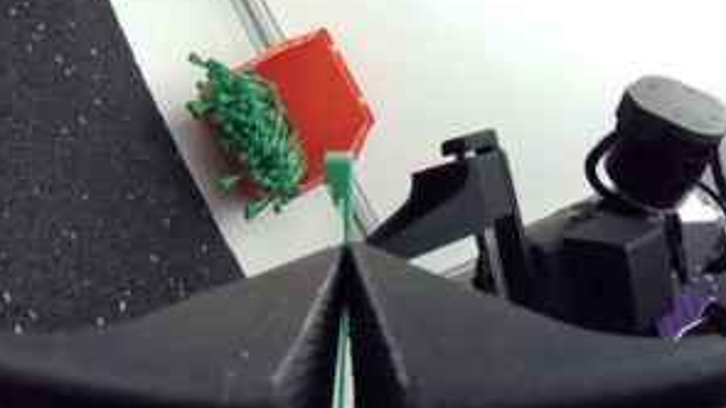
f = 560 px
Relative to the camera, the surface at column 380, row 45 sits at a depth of 32.1 in.
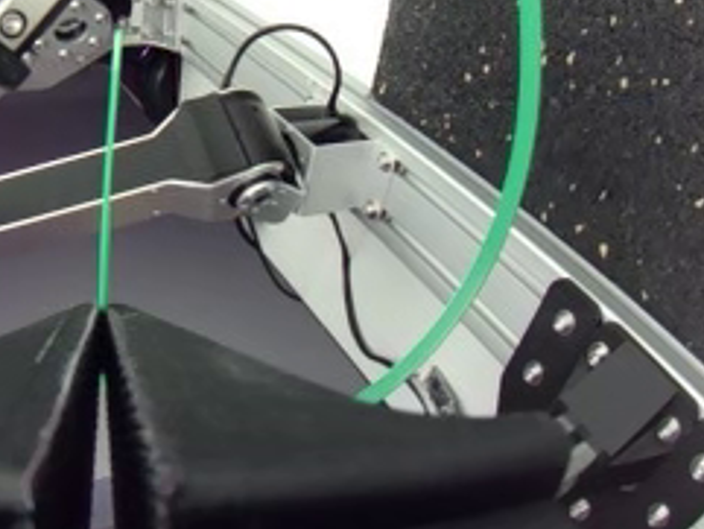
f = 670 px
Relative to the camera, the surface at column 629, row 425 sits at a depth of 11.7 in.
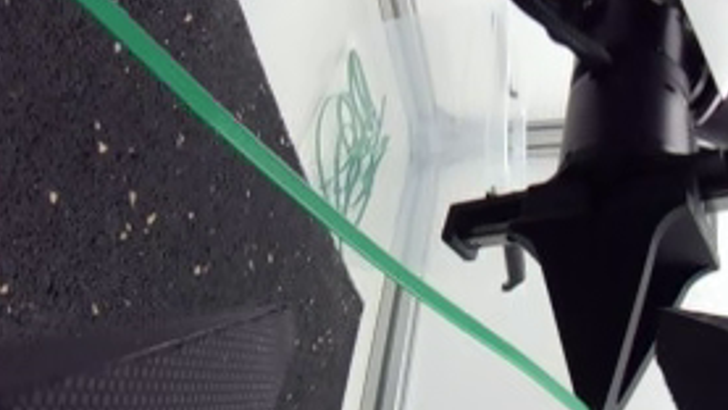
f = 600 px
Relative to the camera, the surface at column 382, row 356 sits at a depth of 25.9 in.
